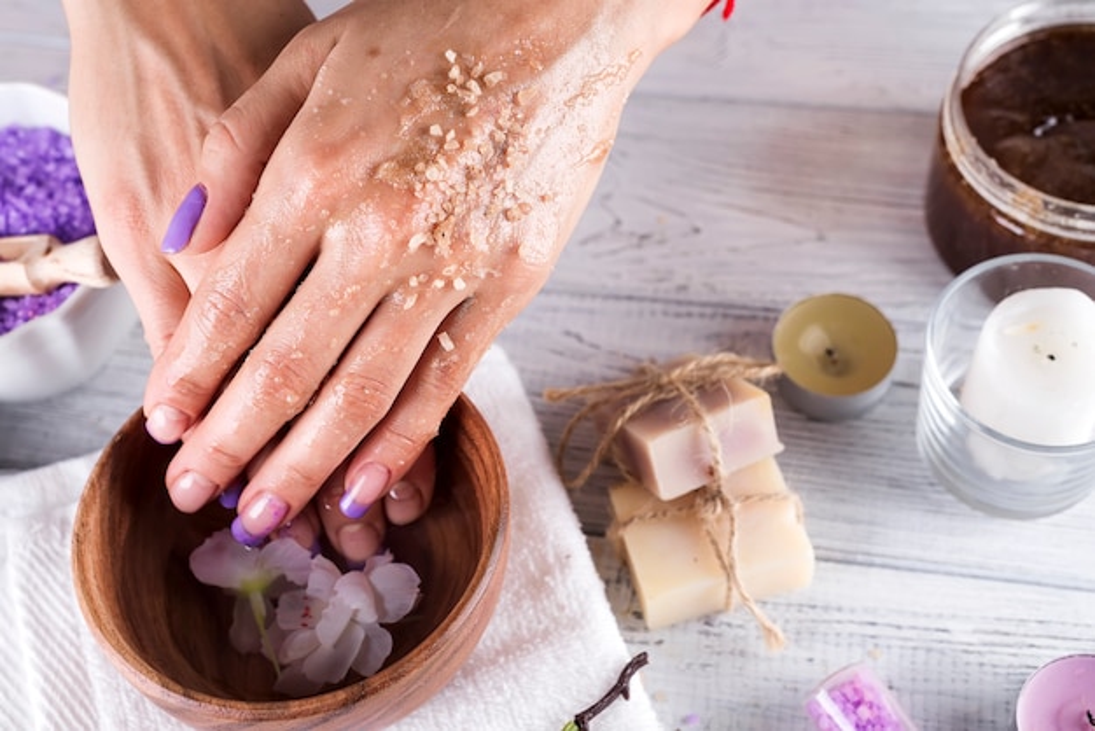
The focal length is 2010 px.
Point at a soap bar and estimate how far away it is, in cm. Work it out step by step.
Location: (695, 560)
Opposite edges: (625, 558), (809, 543)
Apparent size = sqrt((809 - 625)^2 + (558 - 543)^2) = 185 px
Actual size ≈ 6.2 cm
Depth = focal length * actual size / apparent size = 2010 * 6.2 / 185 = 67.4 cm
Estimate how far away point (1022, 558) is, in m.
0.693
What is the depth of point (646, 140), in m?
0.797
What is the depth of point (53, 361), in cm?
71.9
